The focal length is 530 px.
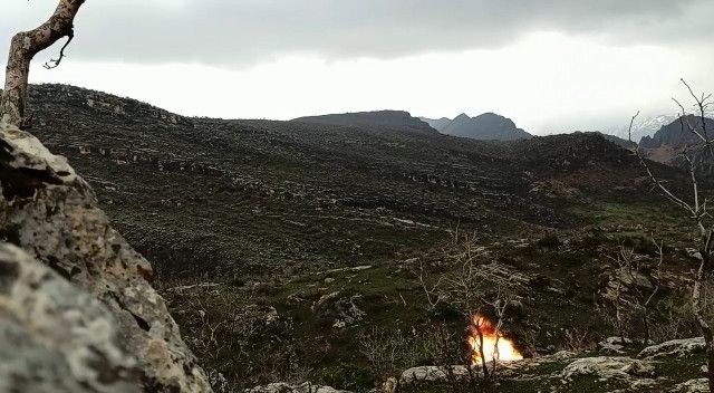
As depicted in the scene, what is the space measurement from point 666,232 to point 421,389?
5474cm

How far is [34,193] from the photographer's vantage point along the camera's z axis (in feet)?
17.4

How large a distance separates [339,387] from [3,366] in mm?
26171

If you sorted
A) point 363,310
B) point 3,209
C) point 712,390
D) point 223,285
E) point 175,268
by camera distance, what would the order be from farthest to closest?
point 175,268, point 223,285, point 363,310, point 712,390, point 3,209

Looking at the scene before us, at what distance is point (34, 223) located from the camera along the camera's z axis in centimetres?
516

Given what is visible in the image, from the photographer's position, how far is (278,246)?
63875 millimetres

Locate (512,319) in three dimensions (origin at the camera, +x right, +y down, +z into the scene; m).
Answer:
(11.35, 8.99, 38.88)

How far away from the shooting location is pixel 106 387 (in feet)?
7.62

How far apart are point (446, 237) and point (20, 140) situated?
71309 mm

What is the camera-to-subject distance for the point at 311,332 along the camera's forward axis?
127ft

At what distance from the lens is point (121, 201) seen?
69.3 meters

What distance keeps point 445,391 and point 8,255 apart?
2225cm

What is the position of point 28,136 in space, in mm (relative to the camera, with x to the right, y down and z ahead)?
(-3752, -682, 6086)

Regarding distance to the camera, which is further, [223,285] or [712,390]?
[223,285]

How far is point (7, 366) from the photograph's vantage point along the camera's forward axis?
6.67 feet

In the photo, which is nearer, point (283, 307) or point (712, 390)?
point (712, 390)

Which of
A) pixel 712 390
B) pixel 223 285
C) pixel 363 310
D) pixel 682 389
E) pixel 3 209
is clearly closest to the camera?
pixel 3 209

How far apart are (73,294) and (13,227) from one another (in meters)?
2.99

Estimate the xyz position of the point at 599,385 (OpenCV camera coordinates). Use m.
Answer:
(8.90, 6.94, 19.55)

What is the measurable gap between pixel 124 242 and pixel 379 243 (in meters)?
63.2

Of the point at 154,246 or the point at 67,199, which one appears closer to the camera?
the point at 67,199

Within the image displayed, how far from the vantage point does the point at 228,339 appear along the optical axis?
115 ft

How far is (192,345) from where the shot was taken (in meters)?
29.9
